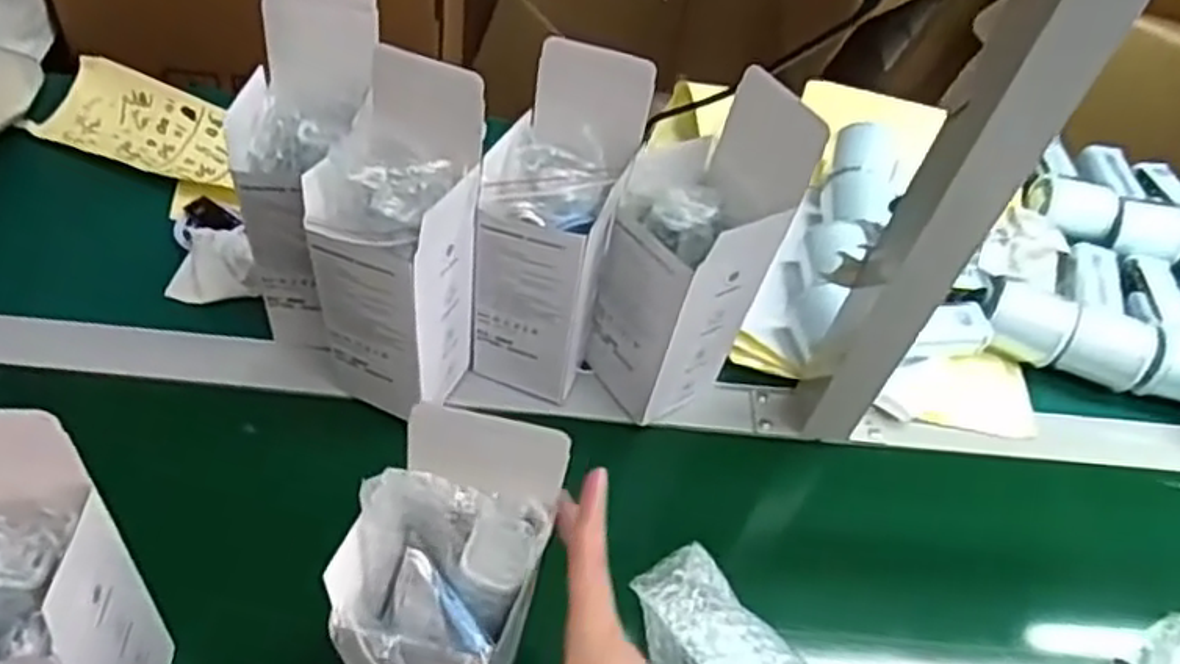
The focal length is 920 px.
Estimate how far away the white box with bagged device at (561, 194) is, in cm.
60.7
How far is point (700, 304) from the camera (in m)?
0.565
